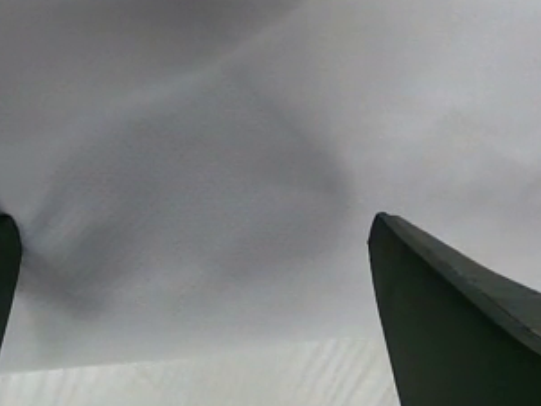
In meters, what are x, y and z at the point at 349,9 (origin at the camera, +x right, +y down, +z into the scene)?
(0.015, -0.039, 0.144)

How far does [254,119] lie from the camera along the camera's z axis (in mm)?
150

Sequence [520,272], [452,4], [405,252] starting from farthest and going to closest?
1. [520,272]
2. [452,4]
3. [405,252]

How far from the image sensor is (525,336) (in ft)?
0.288

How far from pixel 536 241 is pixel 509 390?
117mm

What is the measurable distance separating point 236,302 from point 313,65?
2.36 inches

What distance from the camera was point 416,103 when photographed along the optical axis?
0.161 metres

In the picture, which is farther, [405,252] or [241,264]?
[241,264]

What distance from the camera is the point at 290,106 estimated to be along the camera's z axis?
0.152 metres

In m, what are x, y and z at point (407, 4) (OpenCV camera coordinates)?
(0.027, -0.041, 0.147)

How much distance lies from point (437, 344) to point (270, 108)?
60 millimetres

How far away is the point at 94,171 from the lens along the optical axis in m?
0.142

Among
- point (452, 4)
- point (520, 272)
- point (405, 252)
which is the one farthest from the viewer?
point (520, 272)

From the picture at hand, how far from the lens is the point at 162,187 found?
149mm

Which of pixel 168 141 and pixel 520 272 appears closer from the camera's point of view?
pixel 168 141

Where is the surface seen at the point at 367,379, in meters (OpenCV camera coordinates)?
(0.026, 0.050, 0.209)

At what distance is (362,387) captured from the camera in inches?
8.28

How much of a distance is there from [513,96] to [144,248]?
0.299ft

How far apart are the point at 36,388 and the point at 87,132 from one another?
0.241 ft

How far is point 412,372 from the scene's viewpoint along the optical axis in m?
0.128

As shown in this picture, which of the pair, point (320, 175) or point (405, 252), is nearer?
point (405, 252)

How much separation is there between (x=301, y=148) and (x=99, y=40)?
0.169 feet

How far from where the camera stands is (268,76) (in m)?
0.146
